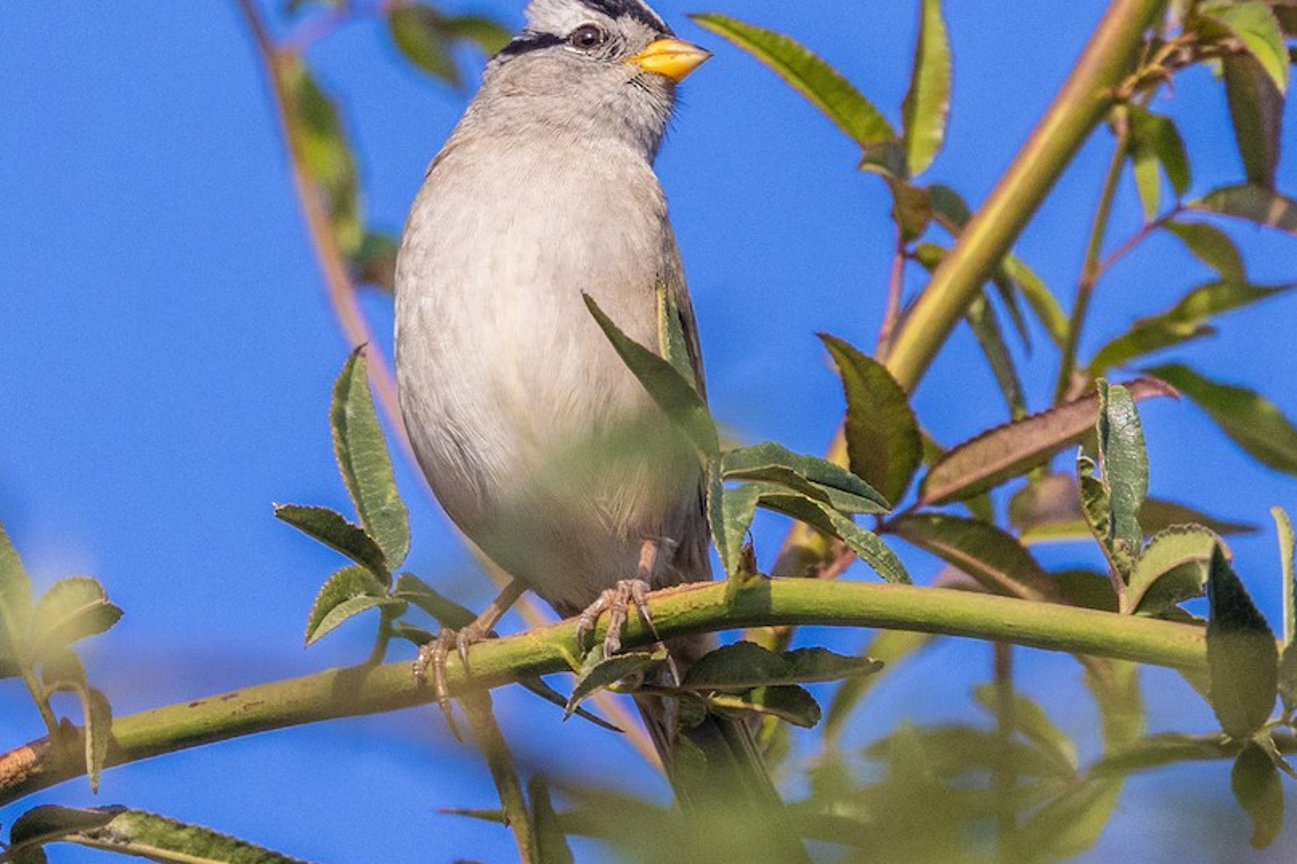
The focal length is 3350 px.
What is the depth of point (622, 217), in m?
0.78
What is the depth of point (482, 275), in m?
0.76
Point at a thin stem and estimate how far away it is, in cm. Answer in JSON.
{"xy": [1089, 265], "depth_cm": 54.0}
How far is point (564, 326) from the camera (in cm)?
74.6
